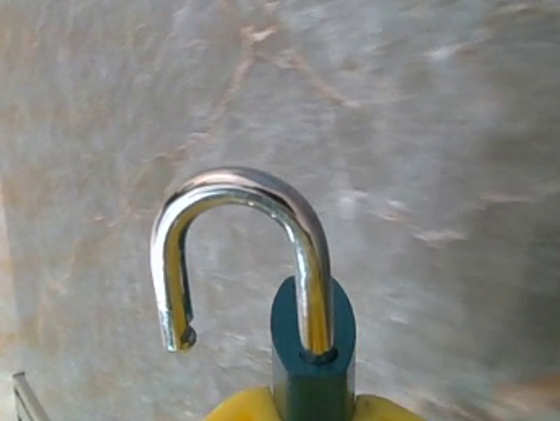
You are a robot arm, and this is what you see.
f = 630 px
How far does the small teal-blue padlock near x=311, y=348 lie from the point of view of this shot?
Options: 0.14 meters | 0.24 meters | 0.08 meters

0.08 meters

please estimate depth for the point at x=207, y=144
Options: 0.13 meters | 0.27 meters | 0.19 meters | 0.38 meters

0.19 meters

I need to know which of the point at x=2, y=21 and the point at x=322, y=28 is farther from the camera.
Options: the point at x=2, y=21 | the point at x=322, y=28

the point at x=2, y=21

